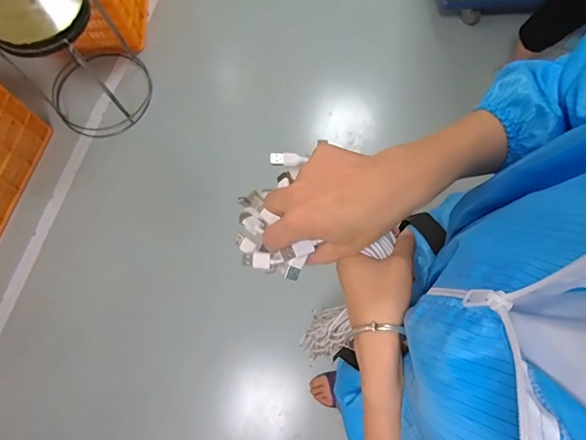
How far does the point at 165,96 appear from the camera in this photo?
1722mm

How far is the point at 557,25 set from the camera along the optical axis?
1299 mm

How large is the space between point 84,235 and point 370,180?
1.41 metres

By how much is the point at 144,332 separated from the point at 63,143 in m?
0.73

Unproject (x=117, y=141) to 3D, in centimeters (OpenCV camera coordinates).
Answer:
(-63.2, -28.6, 161.7)

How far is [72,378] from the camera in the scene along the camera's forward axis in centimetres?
139.4

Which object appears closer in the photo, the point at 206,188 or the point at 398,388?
the point at 398,388

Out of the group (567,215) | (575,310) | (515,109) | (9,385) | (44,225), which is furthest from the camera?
(44,225)

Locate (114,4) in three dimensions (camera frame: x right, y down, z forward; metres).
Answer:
(-0.590, -0.717, 1.467)

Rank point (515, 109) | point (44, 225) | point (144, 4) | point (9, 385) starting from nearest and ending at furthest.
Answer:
point (515, 109) < point (9, 385) < point (44, 225) < point (144, 4)

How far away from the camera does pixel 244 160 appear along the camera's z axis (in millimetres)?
1791

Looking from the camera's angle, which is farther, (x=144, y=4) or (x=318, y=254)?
(x=144, y=4)

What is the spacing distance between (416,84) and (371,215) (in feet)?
5.37

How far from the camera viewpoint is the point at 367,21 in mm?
1750

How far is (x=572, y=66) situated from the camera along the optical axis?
0.34 m

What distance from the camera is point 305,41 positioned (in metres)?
1.82

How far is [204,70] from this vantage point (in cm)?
180.1

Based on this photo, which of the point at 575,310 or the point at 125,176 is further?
the point at 125,176

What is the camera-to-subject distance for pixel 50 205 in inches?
60.26

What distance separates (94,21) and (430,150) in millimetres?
1551

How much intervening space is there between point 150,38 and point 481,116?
165.1 cm

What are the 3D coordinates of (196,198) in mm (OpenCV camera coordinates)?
(-363, -84, 1689)

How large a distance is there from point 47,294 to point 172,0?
122.0cm
